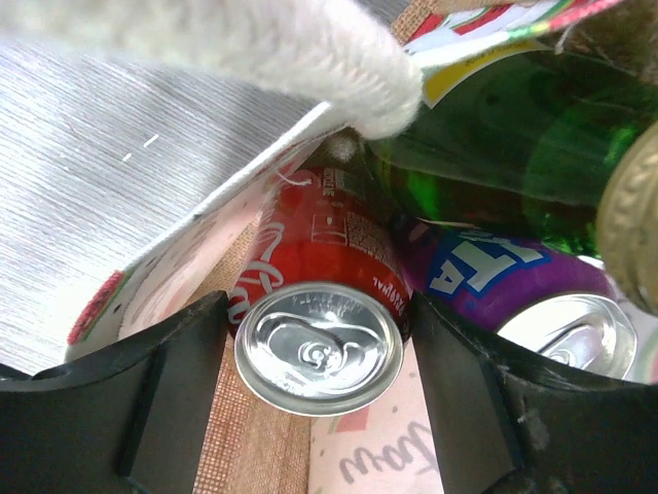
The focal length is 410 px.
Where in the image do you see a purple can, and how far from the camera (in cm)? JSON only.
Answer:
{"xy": [494, 278], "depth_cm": 12.7}

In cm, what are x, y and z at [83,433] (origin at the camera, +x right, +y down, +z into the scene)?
(-3.8, 2.8, 6.3)

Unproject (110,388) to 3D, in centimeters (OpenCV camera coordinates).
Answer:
(-3.7, 2.4, 7.0)

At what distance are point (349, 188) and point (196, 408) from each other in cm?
10.4

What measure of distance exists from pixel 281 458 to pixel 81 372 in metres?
0.155

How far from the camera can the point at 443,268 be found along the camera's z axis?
14.2 centimetres

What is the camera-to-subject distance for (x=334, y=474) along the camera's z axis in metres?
0.206

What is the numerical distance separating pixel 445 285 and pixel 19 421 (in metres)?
0.119

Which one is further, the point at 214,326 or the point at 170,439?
the point at 214,326

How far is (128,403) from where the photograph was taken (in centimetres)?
7.6

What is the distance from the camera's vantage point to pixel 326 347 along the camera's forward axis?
0.412ft

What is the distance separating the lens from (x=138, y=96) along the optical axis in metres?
0.205

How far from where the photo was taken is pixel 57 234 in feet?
0.784

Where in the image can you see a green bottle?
(494, 175)

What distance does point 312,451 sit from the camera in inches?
8.98

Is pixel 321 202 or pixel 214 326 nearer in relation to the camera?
pixel 214 326

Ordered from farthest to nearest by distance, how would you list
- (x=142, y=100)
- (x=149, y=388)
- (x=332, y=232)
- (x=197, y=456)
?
(x=142, y=100) > (x=332, y=232) > (x=197, y=456) > (x=149, y=388)

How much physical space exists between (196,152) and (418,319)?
0.493 ft

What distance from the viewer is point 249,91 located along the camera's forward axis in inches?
8.02

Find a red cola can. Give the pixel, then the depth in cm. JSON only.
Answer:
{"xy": [324, 242], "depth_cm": 13.4}
